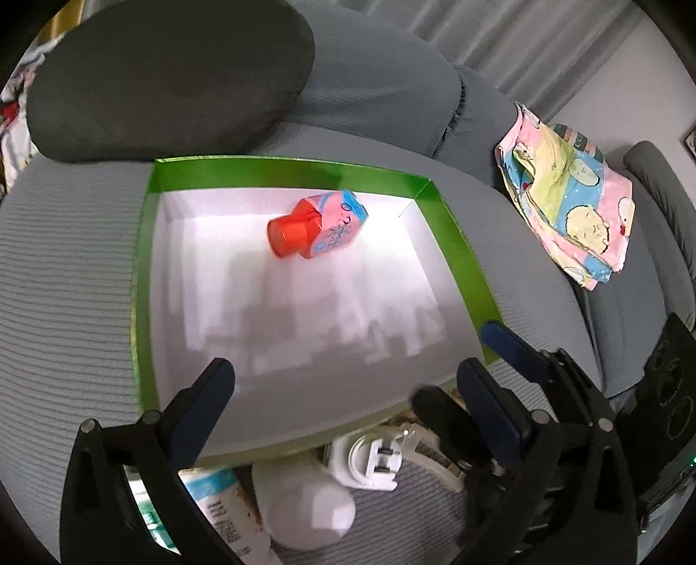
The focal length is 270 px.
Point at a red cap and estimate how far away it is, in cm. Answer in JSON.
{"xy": [289, 236], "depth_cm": 20.5}
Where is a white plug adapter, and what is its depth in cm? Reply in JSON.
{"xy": [374, 461], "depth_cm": 13.6}
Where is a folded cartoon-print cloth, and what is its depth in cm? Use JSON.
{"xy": [570, 196], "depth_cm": 57.0}
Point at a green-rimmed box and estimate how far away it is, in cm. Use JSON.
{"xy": [457, 244], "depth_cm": 25.4}
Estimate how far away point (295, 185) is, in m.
0.225
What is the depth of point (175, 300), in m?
0.176
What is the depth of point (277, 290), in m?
0.218
